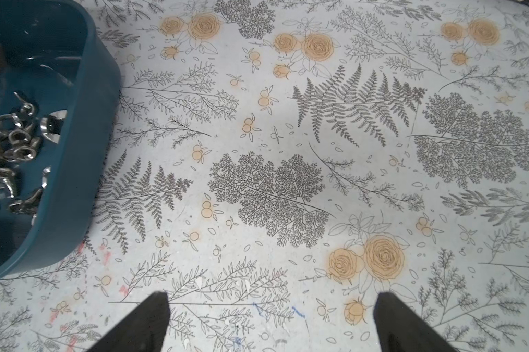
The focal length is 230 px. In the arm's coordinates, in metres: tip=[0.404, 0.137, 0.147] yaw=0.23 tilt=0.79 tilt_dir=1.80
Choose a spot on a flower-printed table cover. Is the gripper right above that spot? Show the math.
Flower-printed table cover: at (356, 143)
Spot straight below the gripper: (272, 279)
Gap right in the image ≈ 0.090 m
Gap up in the image ≈ 0.131 m
Image right, in the arm's axes = (cos(yaw), sin(yaw)) = (cos(0.23), sin(0.23)) = (0.974, 0.228)
Image up, in the arm's axes = (-sin(yaw), cos(yaw)) = (-0.228, 0.974)
Move = gap right · image right + gap up · image up = 0.090 · (0.974, 0.228) + 0.131 · (-0.228, 0.974) = (0.058, 0.148) m
New position = tip + move = (0.404, 0.137) + (0.058, 0.148) = (0.462, 0.285) m
Length of the move = √(0.058² + 0.148²) = 0.159 m
Lined up (within 0.02 m)? 0.159 ≥ 0.02, so no
